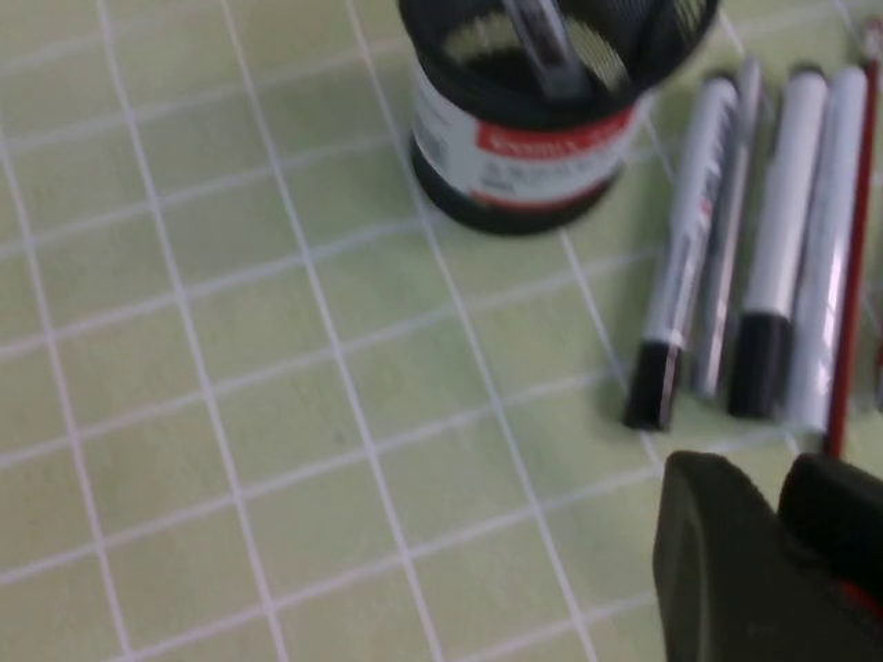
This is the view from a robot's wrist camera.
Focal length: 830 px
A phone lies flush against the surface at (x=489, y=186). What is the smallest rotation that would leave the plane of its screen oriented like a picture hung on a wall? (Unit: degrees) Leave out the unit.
3

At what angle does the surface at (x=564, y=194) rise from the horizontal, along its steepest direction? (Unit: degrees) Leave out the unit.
88

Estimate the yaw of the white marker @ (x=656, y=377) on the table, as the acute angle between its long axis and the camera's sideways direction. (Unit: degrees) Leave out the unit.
74

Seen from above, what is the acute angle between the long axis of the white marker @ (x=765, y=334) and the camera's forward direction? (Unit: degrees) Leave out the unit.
15

